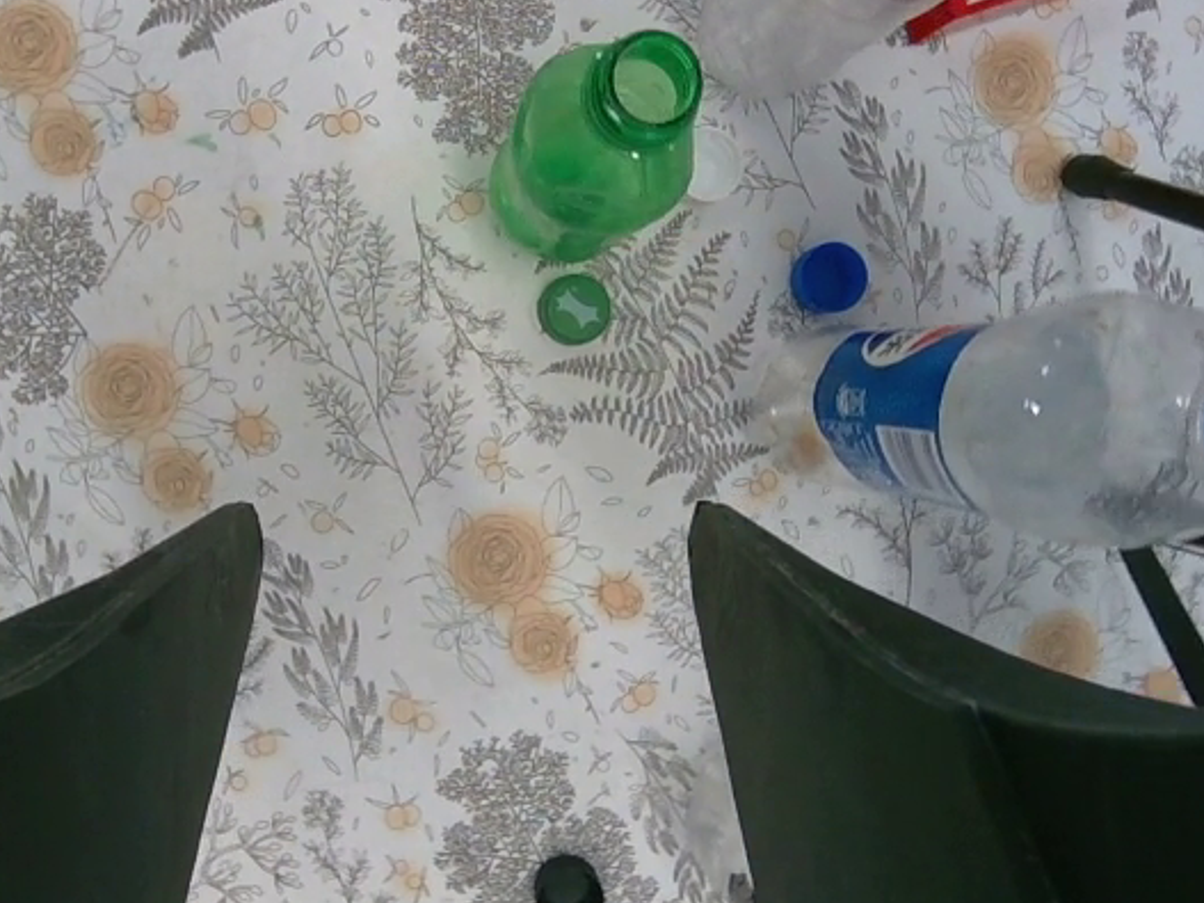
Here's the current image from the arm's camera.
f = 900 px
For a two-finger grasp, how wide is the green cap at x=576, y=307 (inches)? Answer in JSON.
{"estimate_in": 1.2}
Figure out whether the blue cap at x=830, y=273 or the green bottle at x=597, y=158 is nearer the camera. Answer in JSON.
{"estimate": "green bottle"}
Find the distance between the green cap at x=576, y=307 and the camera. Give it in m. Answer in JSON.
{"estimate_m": 0.375}
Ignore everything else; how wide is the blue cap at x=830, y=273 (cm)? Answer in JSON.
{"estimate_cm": 3.3}
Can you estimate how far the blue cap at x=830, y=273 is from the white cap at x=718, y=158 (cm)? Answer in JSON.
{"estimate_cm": 6.9}
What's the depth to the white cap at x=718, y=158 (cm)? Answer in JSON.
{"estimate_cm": 38.8}
